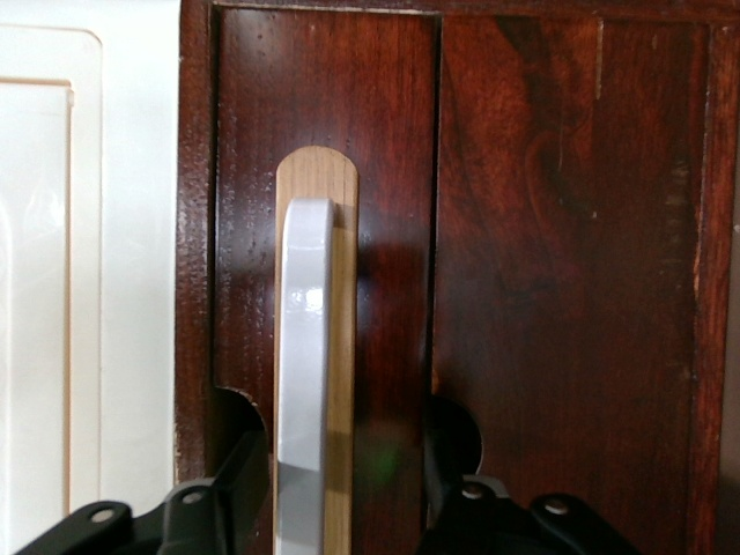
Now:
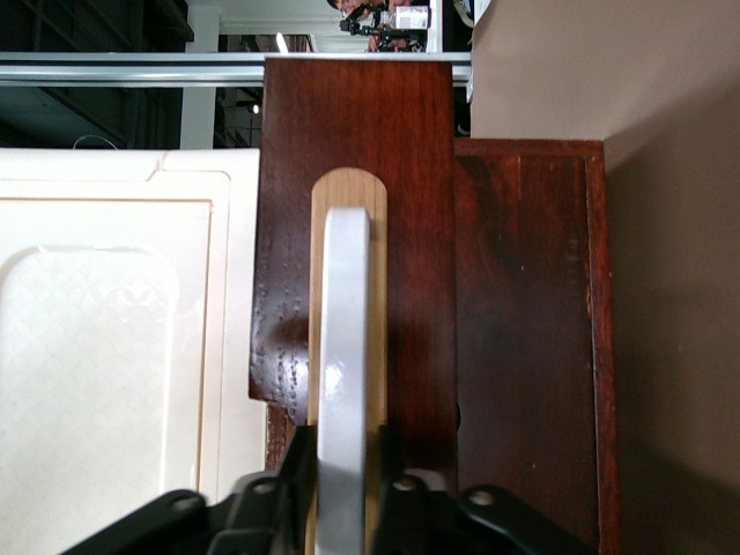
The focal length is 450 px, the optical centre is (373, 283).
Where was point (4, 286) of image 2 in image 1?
out of view
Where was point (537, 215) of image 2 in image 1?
[623, 126]
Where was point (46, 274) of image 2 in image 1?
out of view
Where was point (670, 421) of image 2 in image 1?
out of view
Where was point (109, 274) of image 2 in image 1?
out of view
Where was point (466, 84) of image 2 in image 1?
out of view
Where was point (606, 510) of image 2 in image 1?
out of view
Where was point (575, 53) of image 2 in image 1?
out of view
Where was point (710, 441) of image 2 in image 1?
out of view
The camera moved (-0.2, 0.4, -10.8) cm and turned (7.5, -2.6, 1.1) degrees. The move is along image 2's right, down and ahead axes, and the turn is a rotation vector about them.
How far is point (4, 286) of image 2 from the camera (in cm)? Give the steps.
In image 1: out of view, so can't triangulate
Depth ≈ 28.5 cm
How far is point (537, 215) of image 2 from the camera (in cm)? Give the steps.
In image 1: (623, 126)
Lens distortion: small
With the camera's turn undone = (623, 126) rotated by (-7.5, 2.6, -1.1) degrees = (638, 182)
Shift in x = 638 − 537 = 101 px
Pixels from centre = 638 − 373 = 265 px
Depth = (focal length × move right − pixels from centre × move ahead) ÷ shift = (450 × (-0.2) − 265 × (-10.8)) ÷ 101 = (-90 − (-2862)) ÷ 101 = 2772 ÷ 101 = 27.4 cm
